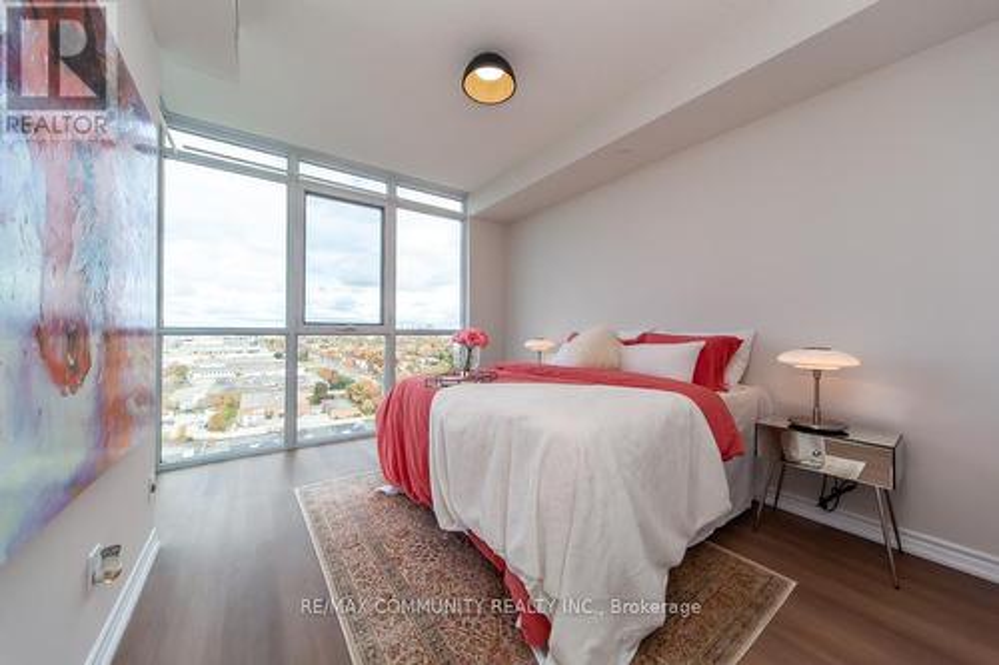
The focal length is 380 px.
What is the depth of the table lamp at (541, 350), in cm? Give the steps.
Opposite edges: (524, 346), (555, 346)
Physical size ≈ 31.4 cm
Apparent size = 555 - 524 = 31 px
Distance = focal length × physical size / apparent size = 380 × 31.4 / 31 = 384.9 cm
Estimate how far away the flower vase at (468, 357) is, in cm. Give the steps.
Opposite edges: (466, 346), (466, 375)
Physical size ≈ 20.2 cm
Apparent size = 375 - 346 = 29 px
Distance = focal length × physical size / apparent size = 380 × 20.2 / 29 = 264.7 cm
